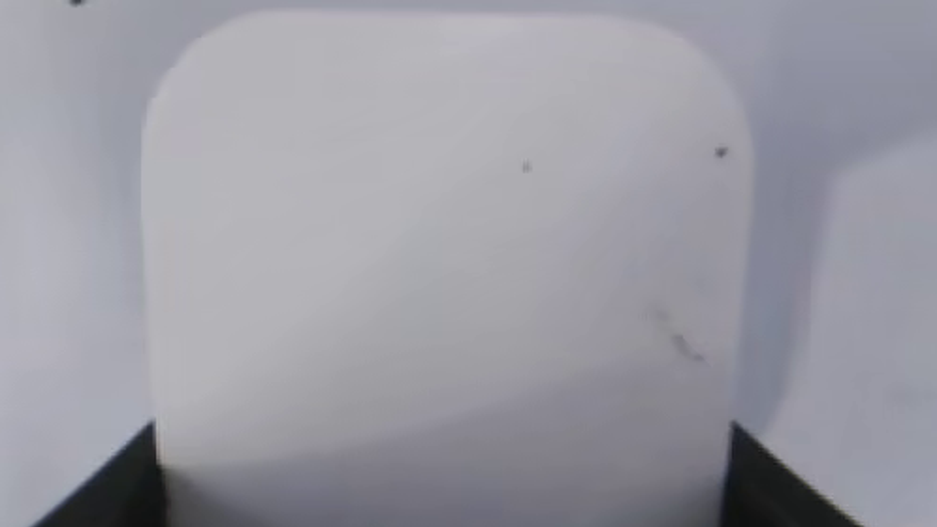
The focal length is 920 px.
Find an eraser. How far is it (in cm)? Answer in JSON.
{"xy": [443, 273], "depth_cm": 9.5}
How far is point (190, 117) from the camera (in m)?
0.093
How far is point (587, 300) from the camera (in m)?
0.095
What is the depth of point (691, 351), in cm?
9.6
